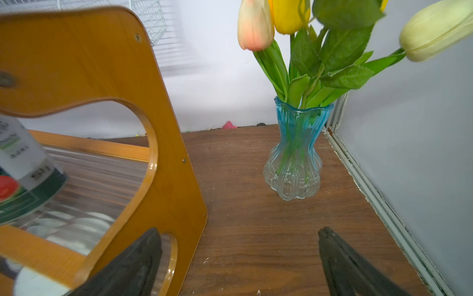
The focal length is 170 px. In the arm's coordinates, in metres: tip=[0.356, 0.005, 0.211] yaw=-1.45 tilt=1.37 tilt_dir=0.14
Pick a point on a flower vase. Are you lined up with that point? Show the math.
Flower vase: at (293, 167)
Going straight down, the gripper lands: below the image
Offset right in the image: about 0.089 m
Offset up in the image: about 0.170 m
Image right, in the arm's axes = (cos(yaw), sin(yaw)) = (cos(-1.45), sin(-1.45)) = (0.121, -0.993)
Image up, in the arm's axes = (-sin(yaw), cos(yaw)) = (0.993, 0.121)
Move = offset right * image right + offset up * image up = 0.089 * (0.121, -0.993) + 0.170 * (0.993, 0.121) = (0.180, -0.068) m
Goal = tip + move = (0.356, 0.005) + (0.180, -0.068) = (0.536, -0.063) m
Distance to move = sqrt(0.180^2 + (-0.068)^2) = 0.192 m
Lined up (within 0.02 m)? 0.192 >= 0.02, so no
